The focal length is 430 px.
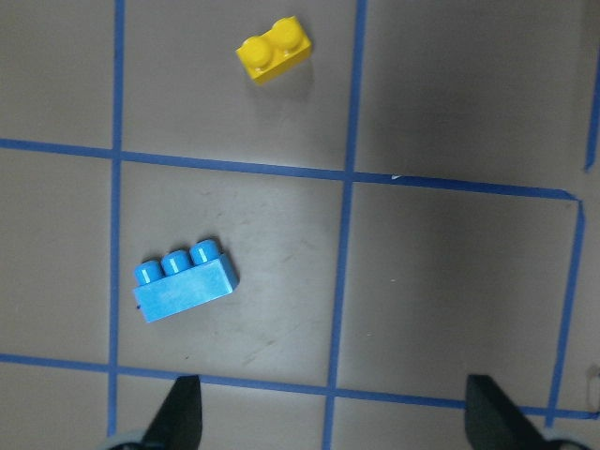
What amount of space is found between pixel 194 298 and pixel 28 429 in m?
0.262

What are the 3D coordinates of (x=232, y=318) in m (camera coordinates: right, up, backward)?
(-0.074, -0.098, -0.465)

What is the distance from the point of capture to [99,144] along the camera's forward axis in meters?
0.445

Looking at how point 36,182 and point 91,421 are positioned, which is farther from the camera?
point 91,421

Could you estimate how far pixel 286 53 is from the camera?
1.294ft

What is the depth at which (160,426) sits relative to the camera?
11.4 centimetres

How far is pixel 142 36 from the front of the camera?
43.1 centimetres

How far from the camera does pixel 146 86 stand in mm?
437

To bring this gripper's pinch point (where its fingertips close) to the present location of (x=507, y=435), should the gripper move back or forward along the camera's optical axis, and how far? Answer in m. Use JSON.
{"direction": "back", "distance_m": 0.046}

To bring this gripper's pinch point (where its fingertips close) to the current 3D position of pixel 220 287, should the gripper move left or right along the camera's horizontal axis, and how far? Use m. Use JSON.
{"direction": "left", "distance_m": 0.093}

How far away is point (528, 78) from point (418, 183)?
0.147m

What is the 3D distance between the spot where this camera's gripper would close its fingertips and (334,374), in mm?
328

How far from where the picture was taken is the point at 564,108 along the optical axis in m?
0.431

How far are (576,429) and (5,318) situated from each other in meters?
0.635

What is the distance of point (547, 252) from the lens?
1.475ft

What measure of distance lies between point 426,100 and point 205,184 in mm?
237

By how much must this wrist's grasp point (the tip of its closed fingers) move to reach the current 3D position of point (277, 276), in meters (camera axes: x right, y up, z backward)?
(-0.039, 0.005, -0.298)

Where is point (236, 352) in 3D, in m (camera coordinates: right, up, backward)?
(-0.071, -0.136, -0.470)

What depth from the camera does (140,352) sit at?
0.472m

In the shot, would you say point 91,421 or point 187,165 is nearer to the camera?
point 187,165

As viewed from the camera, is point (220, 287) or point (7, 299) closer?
point (220, 287)

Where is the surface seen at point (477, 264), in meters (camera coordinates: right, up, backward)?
(0.182, -0.040, -0.453)

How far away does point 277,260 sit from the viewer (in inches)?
17.96

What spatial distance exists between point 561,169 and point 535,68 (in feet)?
0.338

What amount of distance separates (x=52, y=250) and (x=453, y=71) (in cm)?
45.2
